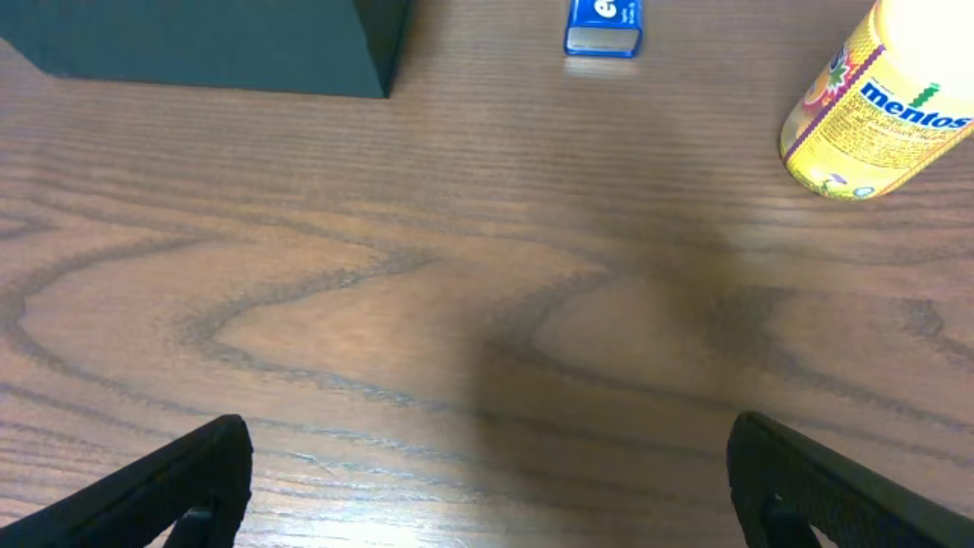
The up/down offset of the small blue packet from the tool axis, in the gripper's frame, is 3 in up.
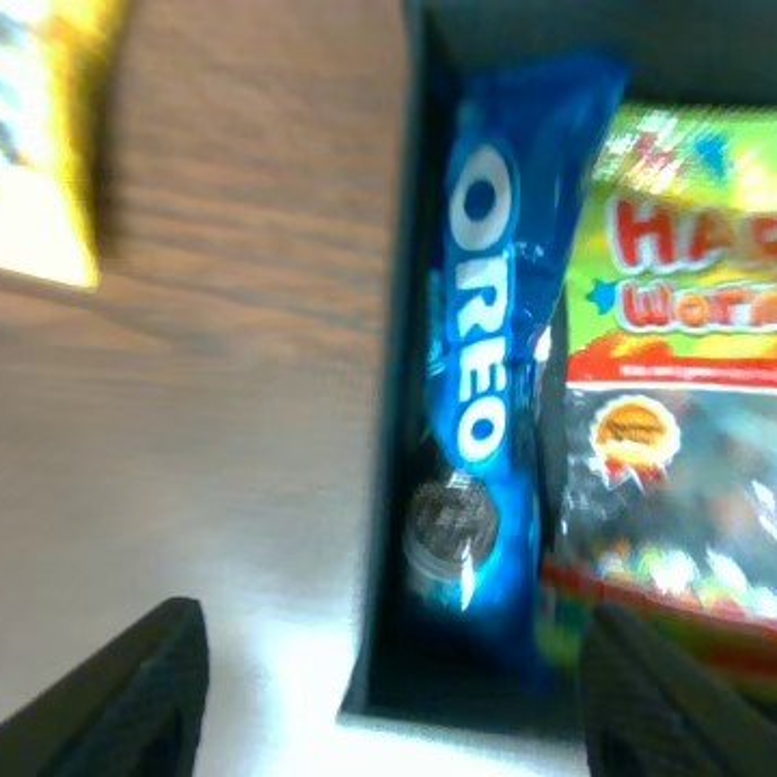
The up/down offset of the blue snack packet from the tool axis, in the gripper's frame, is 2 in up.
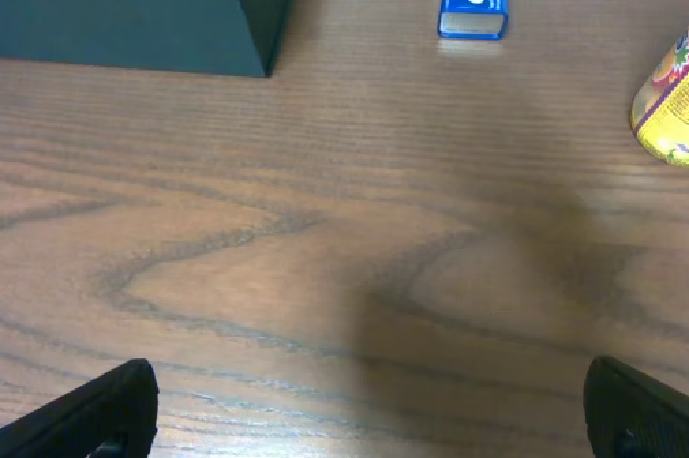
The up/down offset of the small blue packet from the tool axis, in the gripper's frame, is 3 in up.
